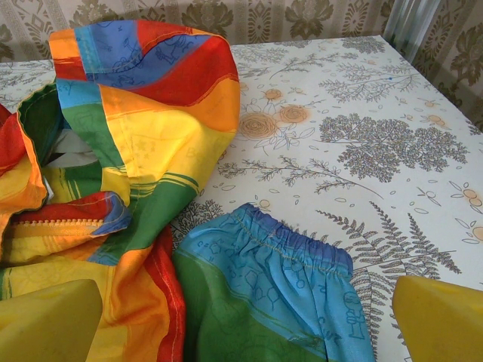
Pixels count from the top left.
Looking at a see-through print of this image from behind, is the blue elastic sleeve cuff at [290, 253] to the right or left of the hood at [151, 90]? Answer: left
From the viewpoint of someone looking back toward the camera, is the hood at [151, 90] right of the blue elastic sleeve cuff at [290, 253]? Answer: yes
After a quarter turn clockwise of the image, which of the blue elastic sleeve cuff at [290, 253] or the hood at [151, 90] lies closer to the left edge? Answer: the blue elastic sleeve cuff
If a torch held at the camera lights two identical objects, which ends up lit more strongly, the blue elastic sleeve cuff at [290, 253] or the hood at [151, 90]? Answer: the blue elastic sleeve cuff
